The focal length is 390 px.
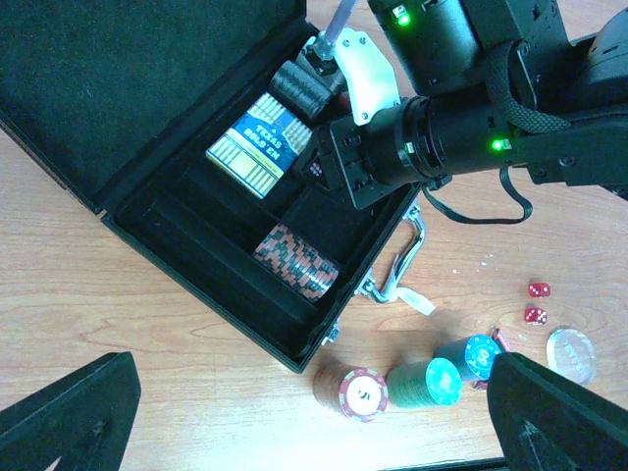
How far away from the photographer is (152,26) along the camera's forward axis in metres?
0.261

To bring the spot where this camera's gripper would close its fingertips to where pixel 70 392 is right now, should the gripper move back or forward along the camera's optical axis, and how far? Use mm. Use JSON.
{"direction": "back", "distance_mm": 26}

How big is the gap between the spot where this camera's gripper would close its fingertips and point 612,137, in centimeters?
15.2

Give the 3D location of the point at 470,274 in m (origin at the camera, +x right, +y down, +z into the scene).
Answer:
(0.178, 0.041, 0.424)

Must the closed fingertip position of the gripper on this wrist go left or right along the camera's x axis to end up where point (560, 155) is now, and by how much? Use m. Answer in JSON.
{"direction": "right", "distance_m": 0.112}

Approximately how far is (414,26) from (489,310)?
0.329 meters

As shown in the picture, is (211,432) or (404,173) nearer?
(404,173)

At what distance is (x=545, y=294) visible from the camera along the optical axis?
0.428m

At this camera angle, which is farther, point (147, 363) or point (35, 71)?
point (147, 363)

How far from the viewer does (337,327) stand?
34.5cm

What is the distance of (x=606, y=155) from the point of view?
0.157 metres

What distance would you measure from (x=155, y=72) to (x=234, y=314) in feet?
0.649

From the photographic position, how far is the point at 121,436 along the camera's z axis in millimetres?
87

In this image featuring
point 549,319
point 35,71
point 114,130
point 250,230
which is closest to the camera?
point 35,71

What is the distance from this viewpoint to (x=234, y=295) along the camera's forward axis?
335mm

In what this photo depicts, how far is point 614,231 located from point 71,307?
636 mm

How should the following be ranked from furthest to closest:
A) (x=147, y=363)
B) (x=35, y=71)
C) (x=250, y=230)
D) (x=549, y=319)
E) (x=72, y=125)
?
(x=549, y=319)
(x=250, y=230)
(x=147, y=363)
(x=72, y=125)
(x=35, y=71)

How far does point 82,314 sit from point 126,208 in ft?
0.306

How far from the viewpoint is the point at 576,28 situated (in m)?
0.598

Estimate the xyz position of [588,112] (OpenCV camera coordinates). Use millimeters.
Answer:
(118, -53, 161)

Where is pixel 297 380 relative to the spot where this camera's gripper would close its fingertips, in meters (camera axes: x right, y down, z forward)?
(-0.012, 0.094, 0.249)

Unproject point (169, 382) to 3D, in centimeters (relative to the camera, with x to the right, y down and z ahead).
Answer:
(-11.6, 11.9, 31.4)

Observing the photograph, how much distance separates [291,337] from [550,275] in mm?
330

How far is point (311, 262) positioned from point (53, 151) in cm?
20.1

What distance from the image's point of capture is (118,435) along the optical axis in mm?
86

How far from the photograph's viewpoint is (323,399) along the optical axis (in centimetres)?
32.3
